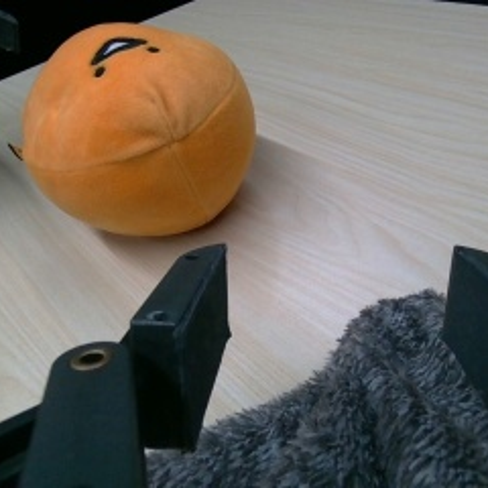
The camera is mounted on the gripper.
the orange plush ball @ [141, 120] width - 11.9 centimetres
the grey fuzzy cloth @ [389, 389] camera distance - 12.2 centimetres
